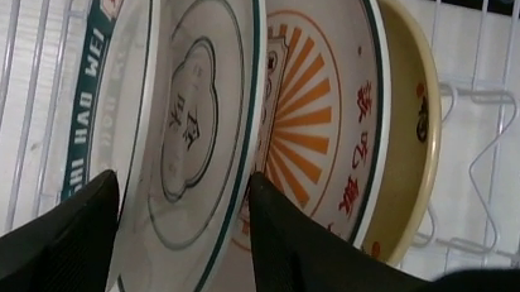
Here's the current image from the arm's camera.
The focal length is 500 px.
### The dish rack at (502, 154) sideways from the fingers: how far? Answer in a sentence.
Measured left/right from the fingertips, the dish rack sits 20.3 cm to the right.

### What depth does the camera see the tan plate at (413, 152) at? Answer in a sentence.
The tan plate at (413, 152) is at a depth of 18.4 cm.

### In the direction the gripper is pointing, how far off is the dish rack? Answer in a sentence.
To be level with the dish rack, the gripper must still advance 11.1 cm.

